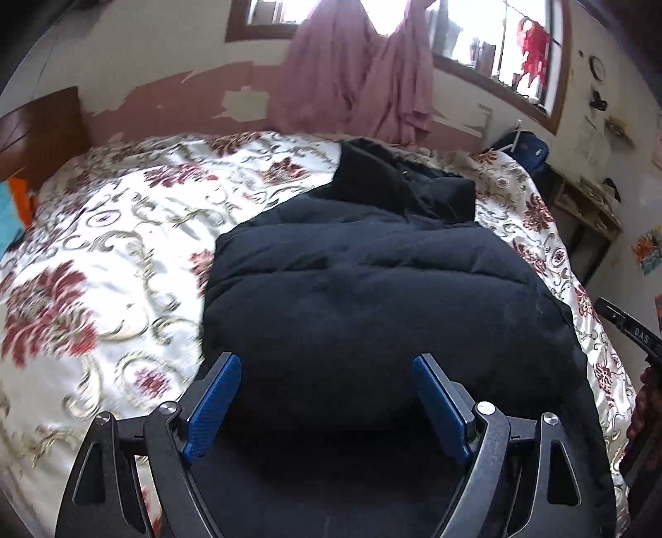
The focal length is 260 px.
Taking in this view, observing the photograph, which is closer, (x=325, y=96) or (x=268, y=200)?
(x=268, y=200)

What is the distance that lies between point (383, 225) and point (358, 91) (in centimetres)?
91.6

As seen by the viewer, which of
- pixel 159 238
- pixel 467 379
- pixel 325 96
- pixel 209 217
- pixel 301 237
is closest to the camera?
pixel 467 379

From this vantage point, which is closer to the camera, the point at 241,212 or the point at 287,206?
the point at 287,206

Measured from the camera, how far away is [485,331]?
13.9 centimetres

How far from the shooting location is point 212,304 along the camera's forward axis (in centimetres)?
18.8

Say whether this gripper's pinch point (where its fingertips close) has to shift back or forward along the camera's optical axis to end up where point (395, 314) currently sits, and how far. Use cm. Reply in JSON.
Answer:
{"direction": "forward", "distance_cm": 2.6}

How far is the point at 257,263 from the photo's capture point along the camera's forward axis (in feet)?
0.659

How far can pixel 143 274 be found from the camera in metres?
0.262

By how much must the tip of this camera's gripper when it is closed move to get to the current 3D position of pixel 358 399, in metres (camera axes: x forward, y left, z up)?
(0.004, -0.018, -0.028)

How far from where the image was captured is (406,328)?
149 millimetres

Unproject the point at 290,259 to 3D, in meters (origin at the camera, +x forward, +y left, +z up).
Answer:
(0.198, 0.029, 0.022)

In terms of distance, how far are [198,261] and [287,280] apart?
0.708ft

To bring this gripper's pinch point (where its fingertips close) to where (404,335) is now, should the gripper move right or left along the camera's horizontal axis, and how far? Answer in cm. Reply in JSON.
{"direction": "right", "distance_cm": 4.7}

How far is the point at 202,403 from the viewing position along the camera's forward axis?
73 millimetres

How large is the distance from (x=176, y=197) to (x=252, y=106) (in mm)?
789

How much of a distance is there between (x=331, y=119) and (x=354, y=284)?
99.4 cm

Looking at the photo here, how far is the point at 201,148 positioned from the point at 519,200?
3.732 ft

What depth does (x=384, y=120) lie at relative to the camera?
87.0cm

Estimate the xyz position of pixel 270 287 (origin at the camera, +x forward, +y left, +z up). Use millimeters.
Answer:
(181, 41, 1)

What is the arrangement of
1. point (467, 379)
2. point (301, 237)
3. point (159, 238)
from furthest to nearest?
point (159, 238) > point (301, 237) > point (467, 379)

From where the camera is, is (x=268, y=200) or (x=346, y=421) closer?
(x=346, y=421)

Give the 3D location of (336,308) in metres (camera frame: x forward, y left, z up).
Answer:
(0.165, -0.006, -0.013)

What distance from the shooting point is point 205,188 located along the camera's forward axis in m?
0.406

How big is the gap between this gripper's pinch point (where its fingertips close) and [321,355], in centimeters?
1.7

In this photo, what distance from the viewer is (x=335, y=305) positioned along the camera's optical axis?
16.7cm

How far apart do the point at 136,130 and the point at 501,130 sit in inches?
72.72
